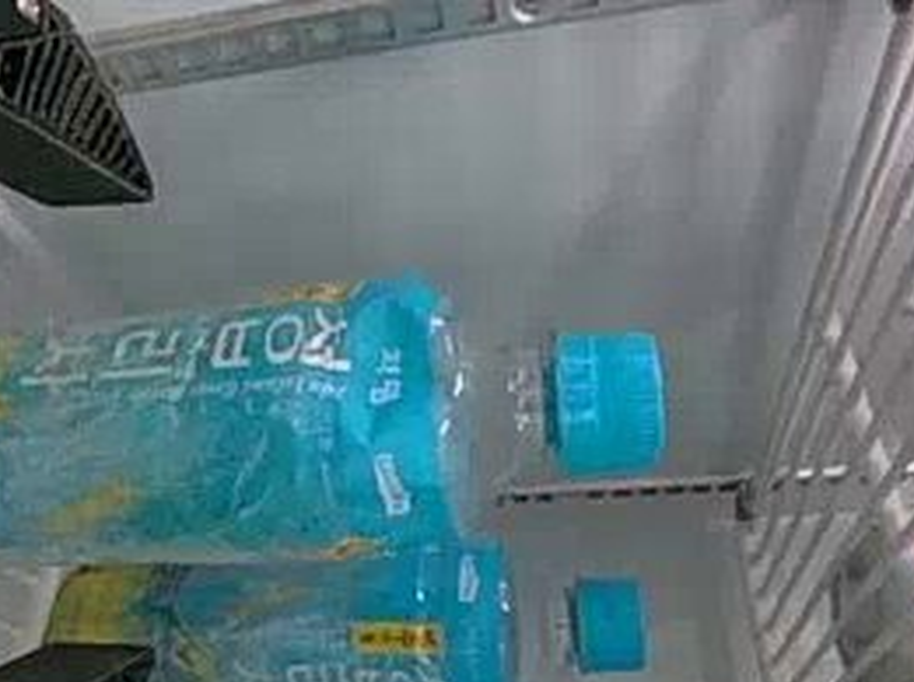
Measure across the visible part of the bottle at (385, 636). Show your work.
True span ≈ 20.1 cm
Edges: (47, 636), (642, 636)
Span in the image = 642 - 47 = 595 px
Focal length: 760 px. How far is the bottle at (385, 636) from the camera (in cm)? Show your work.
Depth = focal length · true span / span in the image = 760 · 20.1 / 595 = 25.7 cm
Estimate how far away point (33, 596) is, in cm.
26.3
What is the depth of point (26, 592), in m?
0.262
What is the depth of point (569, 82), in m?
0.224
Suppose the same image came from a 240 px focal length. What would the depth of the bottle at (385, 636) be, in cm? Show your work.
Depth = focal length · true span / span in the image = 240 · 20.1 / 595 = 8.1 cm
